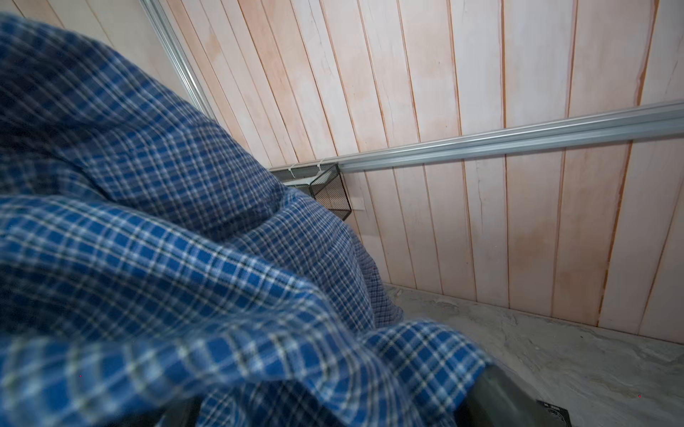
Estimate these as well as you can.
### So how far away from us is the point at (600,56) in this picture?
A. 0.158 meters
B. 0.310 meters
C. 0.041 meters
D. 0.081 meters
B. 0.310 meters

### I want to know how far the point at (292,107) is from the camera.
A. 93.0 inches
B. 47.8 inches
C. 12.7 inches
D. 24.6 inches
D. 24.6 inches

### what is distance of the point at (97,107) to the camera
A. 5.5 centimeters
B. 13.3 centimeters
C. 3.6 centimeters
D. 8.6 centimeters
D. 8.6 centimeters

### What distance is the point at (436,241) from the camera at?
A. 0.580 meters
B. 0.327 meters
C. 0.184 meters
A. 0.580 meters

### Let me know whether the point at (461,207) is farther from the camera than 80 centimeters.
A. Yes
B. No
B. No

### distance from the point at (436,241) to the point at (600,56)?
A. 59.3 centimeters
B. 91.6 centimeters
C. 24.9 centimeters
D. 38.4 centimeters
D. 38.4 centimeters

